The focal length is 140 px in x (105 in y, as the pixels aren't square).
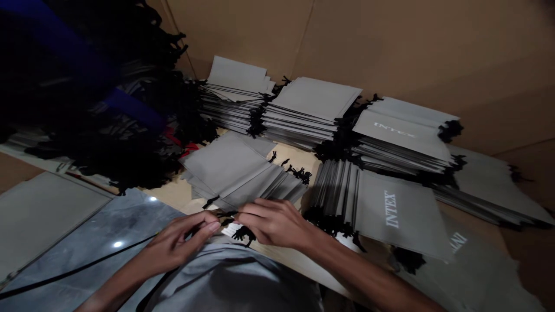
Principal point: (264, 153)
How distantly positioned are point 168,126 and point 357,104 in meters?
0.51

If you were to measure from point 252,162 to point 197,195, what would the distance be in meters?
0.16

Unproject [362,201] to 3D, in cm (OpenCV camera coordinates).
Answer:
(20.3, 13.1, 28.3)

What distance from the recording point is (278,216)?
0.22m

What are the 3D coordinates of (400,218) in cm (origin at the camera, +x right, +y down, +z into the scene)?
(27.7, 17.4, 27.8)

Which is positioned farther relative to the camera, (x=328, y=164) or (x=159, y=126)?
(x=328, y=164)

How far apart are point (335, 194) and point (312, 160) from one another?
152mm

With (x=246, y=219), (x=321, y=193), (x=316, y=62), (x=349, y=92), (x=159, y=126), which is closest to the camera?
(x=246, y=219)

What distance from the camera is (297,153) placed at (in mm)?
416

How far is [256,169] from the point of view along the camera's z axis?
35.0cm

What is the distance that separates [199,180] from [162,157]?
0.363 feet

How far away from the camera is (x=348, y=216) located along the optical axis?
0.837 ft

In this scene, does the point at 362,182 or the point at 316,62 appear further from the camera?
the point at 316,62

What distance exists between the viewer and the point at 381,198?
0.31m

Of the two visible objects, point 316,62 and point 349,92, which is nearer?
point 349,92

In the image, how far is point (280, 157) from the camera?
15.82 inches

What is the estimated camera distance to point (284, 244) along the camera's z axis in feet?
0.71

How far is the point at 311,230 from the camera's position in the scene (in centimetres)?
23.5

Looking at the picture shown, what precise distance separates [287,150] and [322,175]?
0.14m

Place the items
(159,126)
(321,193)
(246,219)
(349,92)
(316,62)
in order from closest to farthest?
1. (246,219)
2. (159,126)
3. (321,193)
4. (349,92)
5. (316,62)

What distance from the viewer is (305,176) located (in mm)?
346

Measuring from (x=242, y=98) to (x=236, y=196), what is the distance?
34.1 cm

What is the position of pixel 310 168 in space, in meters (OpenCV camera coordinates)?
(0.131, 0.052, 0.390)
